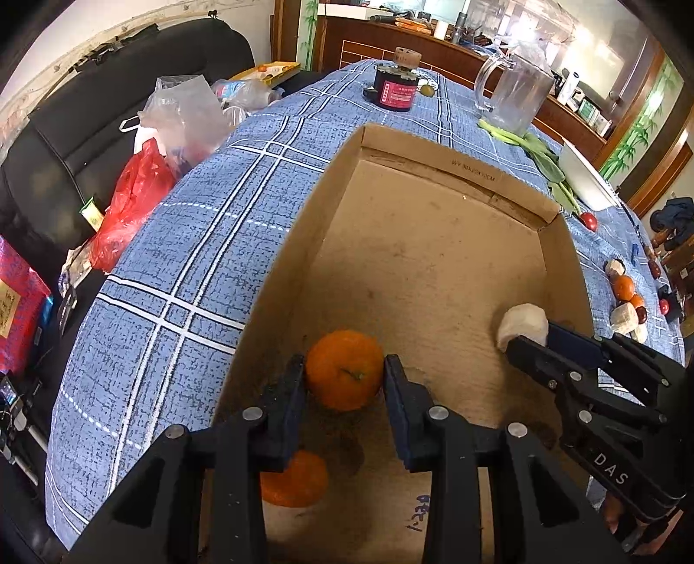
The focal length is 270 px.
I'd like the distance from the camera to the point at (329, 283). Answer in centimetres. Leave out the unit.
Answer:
15.5
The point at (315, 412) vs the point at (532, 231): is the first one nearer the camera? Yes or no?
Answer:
yes
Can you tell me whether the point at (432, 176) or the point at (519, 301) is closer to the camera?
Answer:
point at (519, 301)
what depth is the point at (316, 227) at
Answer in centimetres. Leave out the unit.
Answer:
15.3
